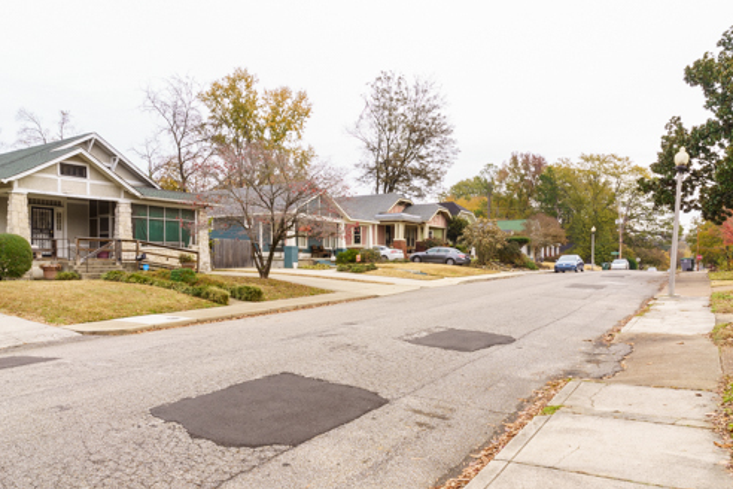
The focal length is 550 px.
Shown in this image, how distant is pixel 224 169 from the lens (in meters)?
21.0

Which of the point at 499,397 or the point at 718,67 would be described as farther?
the point at 718,67

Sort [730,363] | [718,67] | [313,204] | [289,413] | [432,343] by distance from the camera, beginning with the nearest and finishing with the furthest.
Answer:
[289,413] < [730,363] < [432,343] < [718,67] < [313,204]

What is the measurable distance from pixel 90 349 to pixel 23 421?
4.61m

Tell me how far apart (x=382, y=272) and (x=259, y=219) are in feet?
35.5

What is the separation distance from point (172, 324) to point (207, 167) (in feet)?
31.9

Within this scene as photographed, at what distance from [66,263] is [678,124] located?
102 feet

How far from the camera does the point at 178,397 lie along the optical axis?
20.4 feet

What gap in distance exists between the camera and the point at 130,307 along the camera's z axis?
584 inches

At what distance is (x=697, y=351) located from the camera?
340 inches

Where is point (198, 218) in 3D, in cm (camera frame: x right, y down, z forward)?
(-820, -124, 2699)

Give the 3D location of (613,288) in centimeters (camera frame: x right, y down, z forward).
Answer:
(1054, 191, 2340)

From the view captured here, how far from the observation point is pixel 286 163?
21.5 metres

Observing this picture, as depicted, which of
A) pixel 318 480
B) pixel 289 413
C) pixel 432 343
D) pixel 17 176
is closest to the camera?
pixel 318 480

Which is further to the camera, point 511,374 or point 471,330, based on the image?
point 471,330

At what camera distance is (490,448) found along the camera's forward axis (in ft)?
16.0

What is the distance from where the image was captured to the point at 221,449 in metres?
4.68

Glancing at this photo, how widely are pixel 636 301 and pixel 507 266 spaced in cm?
2608

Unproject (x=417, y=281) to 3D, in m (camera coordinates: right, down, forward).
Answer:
(2.72, 1.97, 28.95)

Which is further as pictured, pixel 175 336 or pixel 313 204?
pixel 313 204

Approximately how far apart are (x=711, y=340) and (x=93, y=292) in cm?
1545

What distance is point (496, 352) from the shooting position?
9.23 m

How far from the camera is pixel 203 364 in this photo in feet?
26.1
